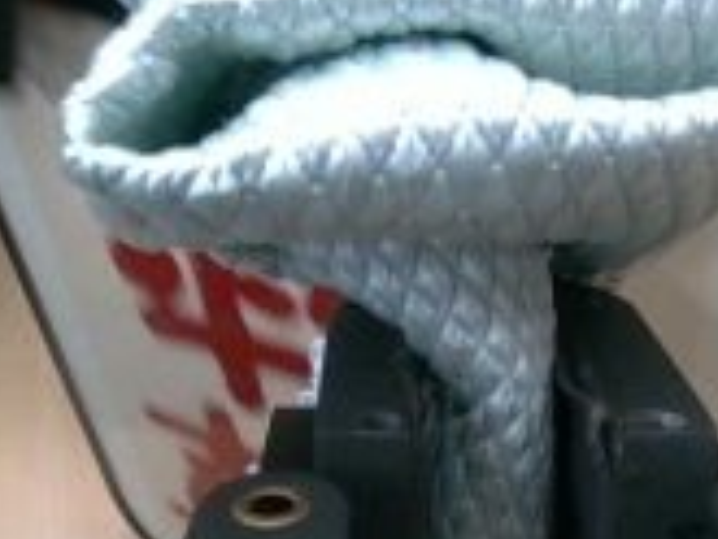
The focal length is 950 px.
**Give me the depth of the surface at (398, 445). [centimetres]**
Approx. 7.0 cm

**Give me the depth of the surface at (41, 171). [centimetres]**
Approx. 16.6 cm

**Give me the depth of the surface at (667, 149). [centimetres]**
Approx. 6.7 cm

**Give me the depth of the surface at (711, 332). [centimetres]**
Approx. 11.2 cm

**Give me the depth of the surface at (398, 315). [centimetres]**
Approx. 7.9 cm

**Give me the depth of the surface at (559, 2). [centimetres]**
Approx. 6.8 cm

